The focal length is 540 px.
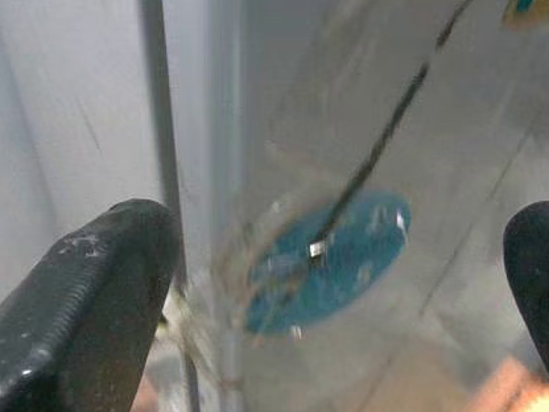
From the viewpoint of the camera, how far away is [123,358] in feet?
0.249

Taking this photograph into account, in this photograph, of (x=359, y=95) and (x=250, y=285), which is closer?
(x=359, y=95)

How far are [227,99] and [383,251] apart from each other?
0.104 m

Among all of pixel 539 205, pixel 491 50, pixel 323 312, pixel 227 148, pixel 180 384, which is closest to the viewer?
pixel 539 205

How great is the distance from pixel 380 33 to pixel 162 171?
0.275 feet

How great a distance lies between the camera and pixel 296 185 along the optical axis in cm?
15.4

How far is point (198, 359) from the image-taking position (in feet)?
0.751

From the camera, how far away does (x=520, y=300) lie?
9.4 centimetres

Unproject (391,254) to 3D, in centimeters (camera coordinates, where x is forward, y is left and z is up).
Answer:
(21.0, -4.7, -1.9)

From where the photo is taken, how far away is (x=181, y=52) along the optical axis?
13.0cm

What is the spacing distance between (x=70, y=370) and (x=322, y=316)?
6.23 inches

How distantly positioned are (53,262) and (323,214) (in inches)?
4.19

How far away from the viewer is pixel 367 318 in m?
0.238

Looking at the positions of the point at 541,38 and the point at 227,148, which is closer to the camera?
the point at 227,148

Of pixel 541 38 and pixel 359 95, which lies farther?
pixel 541 38

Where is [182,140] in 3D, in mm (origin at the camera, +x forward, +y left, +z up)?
(151, 25, 18)

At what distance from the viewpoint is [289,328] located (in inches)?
8.04

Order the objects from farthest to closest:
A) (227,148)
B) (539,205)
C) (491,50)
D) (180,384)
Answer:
(180,384) > (491,50) > (227,148) > (539,205)

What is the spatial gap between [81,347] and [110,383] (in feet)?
0.036

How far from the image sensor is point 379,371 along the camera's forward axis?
11.47 inches

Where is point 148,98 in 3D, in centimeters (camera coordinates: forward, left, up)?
(16.4, 3.8, 3.3)

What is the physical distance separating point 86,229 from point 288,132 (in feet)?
0.227

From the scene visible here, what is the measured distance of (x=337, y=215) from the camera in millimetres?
174
